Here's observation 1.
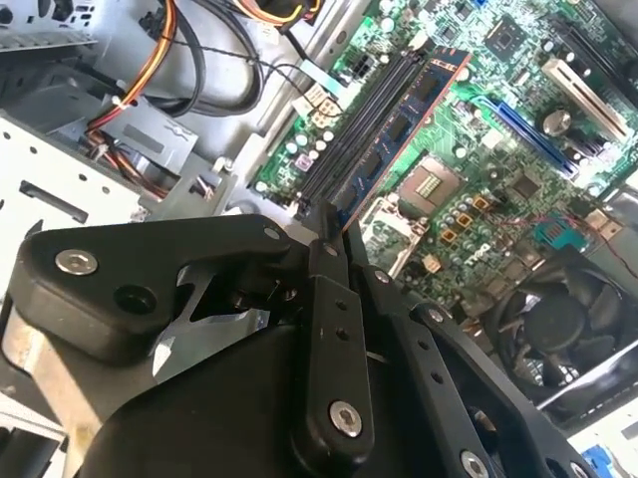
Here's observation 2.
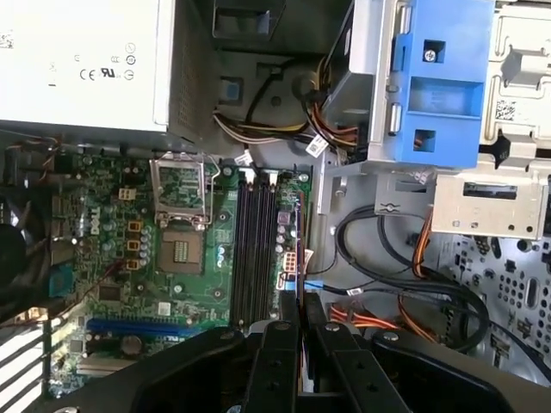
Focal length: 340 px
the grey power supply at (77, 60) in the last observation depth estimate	17.3cm
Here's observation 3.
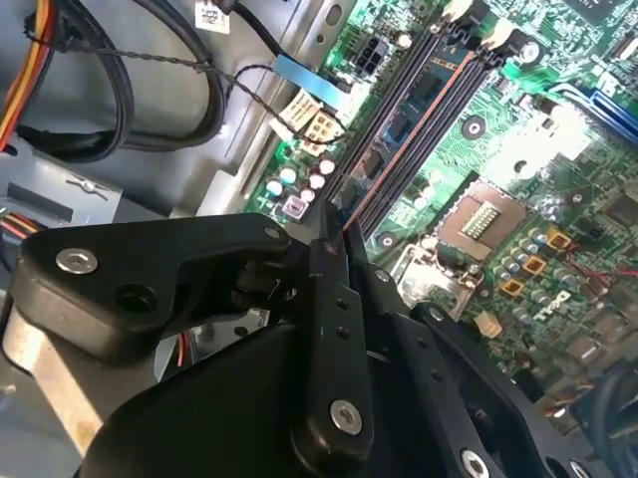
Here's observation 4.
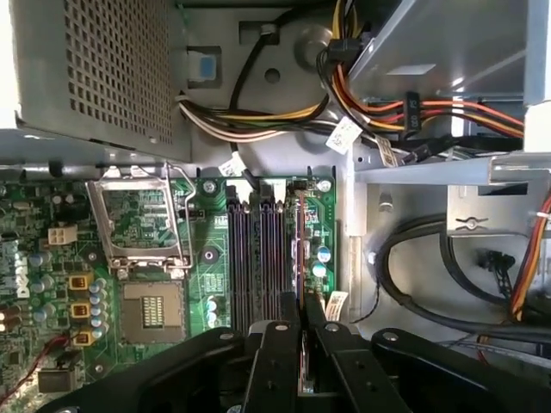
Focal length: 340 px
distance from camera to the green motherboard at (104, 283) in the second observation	32.7cm
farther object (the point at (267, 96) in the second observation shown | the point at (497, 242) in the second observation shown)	The point at (267, 96) in the second observation shown
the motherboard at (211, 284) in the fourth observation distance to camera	21.8cm
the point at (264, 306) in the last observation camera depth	21.4cm
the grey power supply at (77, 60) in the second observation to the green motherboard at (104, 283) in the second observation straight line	22.3cm
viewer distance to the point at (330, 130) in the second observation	28.9cm
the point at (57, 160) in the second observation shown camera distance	29.6cm
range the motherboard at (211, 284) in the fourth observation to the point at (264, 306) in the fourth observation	3.7cm
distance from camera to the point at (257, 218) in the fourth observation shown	20.8cm
